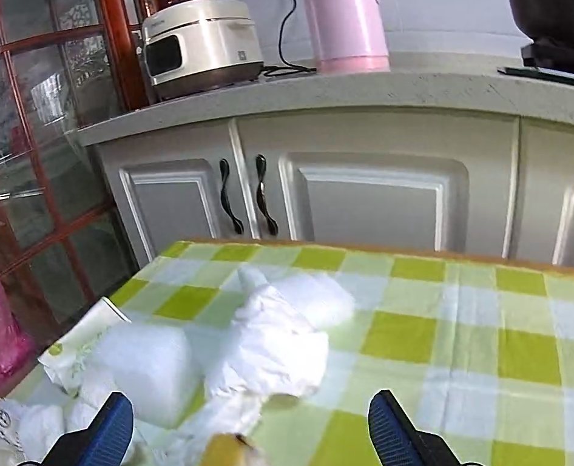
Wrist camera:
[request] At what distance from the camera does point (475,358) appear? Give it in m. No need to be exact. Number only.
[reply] 0.25
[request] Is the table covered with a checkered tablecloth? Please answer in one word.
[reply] Yes
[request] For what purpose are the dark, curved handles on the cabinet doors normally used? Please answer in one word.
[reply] Opening
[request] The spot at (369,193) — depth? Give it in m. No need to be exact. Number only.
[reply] 0.48
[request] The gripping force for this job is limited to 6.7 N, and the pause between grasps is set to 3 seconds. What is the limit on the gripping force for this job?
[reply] 6.7 N
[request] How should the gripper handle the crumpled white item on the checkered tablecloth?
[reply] It should be grasped gently with light pressure, as it appears soft and may tear.
